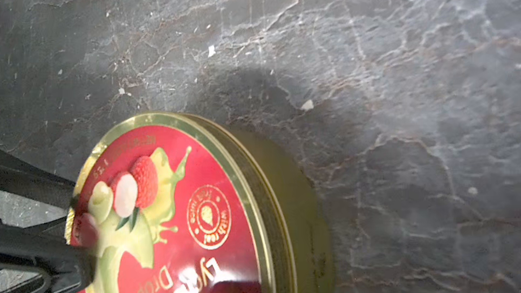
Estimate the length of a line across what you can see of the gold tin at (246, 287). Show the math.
Physical span ~ 8.5 cm
Opposite edges: (89, 287), (332, 288)
Span in pixels = sqrt((332 - 89)**2 + (288 - 287)**2) = 243 px
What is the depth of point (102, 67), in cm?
21.4
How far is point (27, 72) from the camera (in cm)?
27.5
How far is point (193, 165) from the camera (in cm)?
10.7
